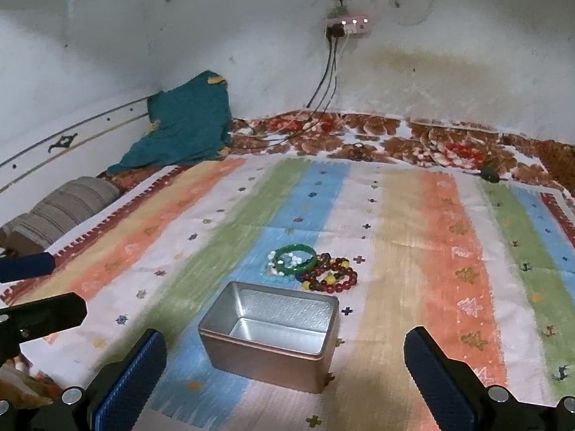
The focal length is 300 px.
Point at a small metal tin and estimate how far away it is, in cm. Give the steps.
Location: (257, 332)
Opposite edges: (257, 380), (277, 287)
Size in pixels = √((277 − 257)² + (380 − 287)²) = 95 px
Physical size ≈ 11.4 cm
Depth = focal length × physical size / size in pixels = 300 × 11.4 / 95 = 36.0 cm
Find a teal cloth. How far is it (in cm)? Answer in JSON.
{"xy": [192, 114], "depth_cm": 112.0}
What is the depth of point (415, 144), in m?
0.911
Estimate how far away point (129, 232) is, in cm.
63.7
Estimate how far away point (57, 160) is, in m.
0.845
